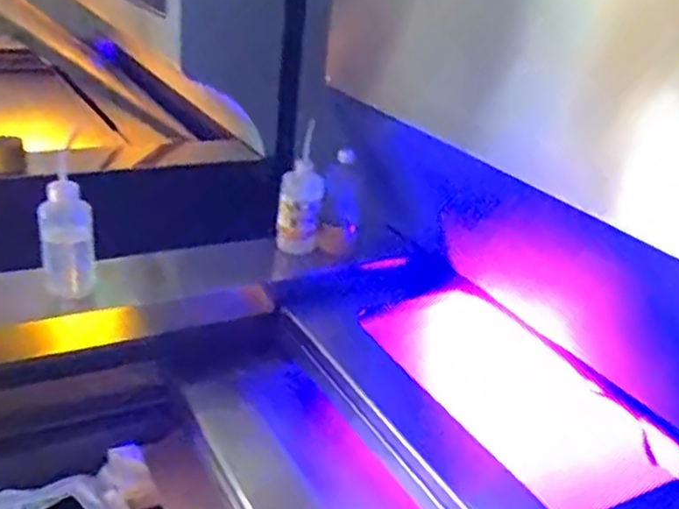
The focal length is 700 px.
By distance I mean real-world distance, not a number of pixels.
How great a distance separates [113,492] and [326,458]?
337 mm

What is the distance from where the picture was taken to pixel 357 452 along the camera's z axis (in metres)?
1.151

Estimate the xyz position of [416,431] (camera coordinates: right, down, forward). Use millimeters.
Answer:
(134, 308, 1219)

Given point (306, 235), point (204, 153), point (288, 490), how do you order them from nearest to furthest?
1. point (288, 490)
2. point (306, 235)
3. point (204, 153)

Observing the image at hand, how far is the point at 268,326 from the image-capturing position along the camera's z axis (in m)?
1.112

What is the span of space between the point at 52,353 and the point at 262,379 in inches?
12.58

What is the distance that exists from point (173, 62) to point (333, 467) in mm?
1118

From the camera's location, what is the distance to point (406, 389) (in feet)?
4.057

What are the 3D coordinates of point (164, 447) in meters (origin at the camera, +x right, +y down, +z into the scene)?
(-0.285, 0.314, 1.135)

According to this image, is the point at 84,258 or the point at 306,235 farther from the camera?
the point at 306,235

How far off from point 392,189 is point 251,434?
500 millimetres

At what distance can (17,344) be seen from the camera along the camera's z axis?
3.314ft

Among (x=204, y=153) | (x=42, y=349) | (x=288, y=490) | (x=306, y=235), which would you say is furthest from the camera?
(x=204, y=153)

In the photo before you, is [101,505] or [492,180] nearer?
[101,505]

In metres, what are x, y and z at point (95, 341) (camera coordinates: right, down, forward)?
(-0.369, 0.131, 1.054)

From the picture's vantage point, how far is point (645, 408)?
1.117m

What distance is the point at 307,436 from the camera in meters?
1.146

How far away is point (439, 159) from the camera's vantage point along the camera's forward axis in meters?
1.266

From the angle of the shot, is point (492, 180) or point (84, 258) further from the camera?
point (492, 180)

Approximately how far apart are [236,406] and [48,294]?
0.333 m

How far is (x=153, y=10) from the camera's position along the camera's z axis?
162.4 centimetres

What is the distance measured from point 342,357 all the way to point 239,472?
0.259m

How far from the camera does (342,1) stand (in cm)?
126.7
